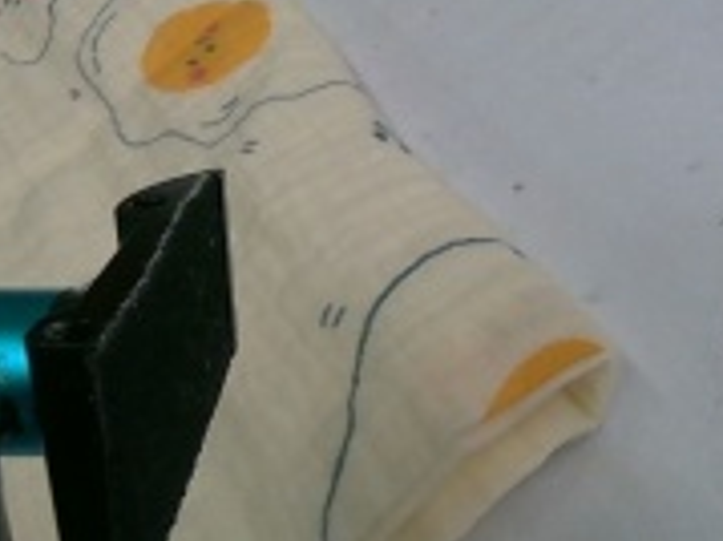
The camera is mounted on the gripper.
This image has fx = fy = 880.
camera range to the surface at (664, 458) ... 15.4 centimeters
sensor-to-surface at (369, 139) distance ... 18.4 centimeters
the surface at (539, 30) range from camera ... 21.6 centimeters
